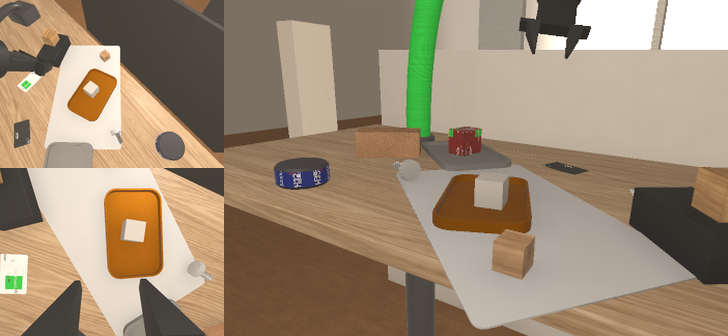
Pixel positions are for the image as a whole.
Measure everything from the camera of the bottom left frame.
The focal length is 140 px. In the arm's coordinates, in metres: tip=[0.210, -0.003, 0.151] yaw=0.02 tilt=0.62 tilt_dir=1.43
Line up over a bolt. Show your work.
Bolt: at (198, 270)
Spot straight below the gripper: (99, 257)
Offset right in the picture ≈ 0.220 m
Offset up in the picture ≈ -0.034 m
Picture right, in the arm's axes = (cos(yaw), sin(yaw)) = (cos(0.02), sin(0.02)) = (1.000, 0.020)
Picture up, in the arm's axes = (-sin(yaw), cos(yaw)) = (-0.020, 1.000)
Move = offset right × picture right + offset up × picture up = 0.220 × (1.000, 0.020) + (-0.034) × (-0.020, 1.000) = (0.221, -0.030) m
Target = tip + move = (0.210, -0.003) + (0.221, -0.030) = (0.431, -0.033) m
Length of the move = √(0.221² + (-0.030)²) = 0.223 m
Lined up to begin with (within 0.02 m)? 0.223 ≥ 0.02, so no
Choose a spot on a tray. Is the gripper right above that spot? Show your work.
Tray: at (131, 252)
Spot straight below the gripper: (99, 257)
Offset right in the picture ≈ 0.074 m
Offset up in the picture ≈ 0.009 m
Picture right, in the arm's axes = (cos(yaw), sin(yaw)) = (cos(0.02), sin(0.02)) = (1.000, 0.020)
Picture up, in the arm's axes = (-sin(yaw), cos(yaw)) = (-0.020, 1.000)
Move = offset right × picture right + offset up × picture up = 0.074 × (1.000, 0.020) + 0.009 × (-0.020, 1.000) = (0.074, 0.010) m
Target = tip + move = (0.210, -0.003) + (0.074, 0.010) = (0.284, 0.007) m
Length of the move = √(0.074² + 0.010²) = 0.075 m
Lined up (within 0.02 m)? 0.075 ≥ 0.02, so no
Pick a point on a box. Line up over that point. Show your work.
Box: at (17, 200)
Spot straight below the gripper: (99, 257)
Offset right in the picture ≈ -0.142 m
Offset up in the picture ≈ 0.112 m
Picture right, in the arm's axes = (cos(yaw), sin(yaw)) = (cos(0.02), sin(0.02)) = (1.000, 0.020)
Picture up, in the arm's axes = (-sin(yaw), cos(yaw)) = (-0.020, 1.000)
Move = offset right × picture right + offset up × picture up = -0.142 × (1.000, 0.020) + 0.112 × (-0.020, 1.000) = (-0.144, 0.109) m
Target = tip + move = (0.210, -0.003) + (-0.144, 0.109) = (0.066, 0.106) m
Length of the move = √((-0.144)² + 0.109²) = 0.181 m
Lined up to begin with (within 0.02 m)? 0.181 ≥ 0.02, so no
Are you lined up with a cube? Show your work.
Cube: at (133, 230)
Spot straight below the gripper: (99, 257)
Offset right in the picture ≈ 0.068 m
Offset up in the picture ≈ 0.056 m
Picture right, in the arm's axes = (cos(yaw), sin(yaw)) = (cos(0.02), sin(0.02)) = (1.000, 0.020)
Picture up, in the arm's axes = (-sin(yaw), cos(yaw)) = (-0.020, 1.000)
Move = offset right × picture right + offset up × picture up = 0.068 × (1.000, 0.020) + 0.056 × (-0.020, 1.000) = (0.067, 0.057) m
Target = tip + move = (0.210, -0.003) + (0.067, 0.057) = (0.277, 0.054) m
Length of the move = √(0.067² + 0.057²) = 0.088 m
Lined up (within 0.02 m)? 0.088 ≥ 0.02, so no
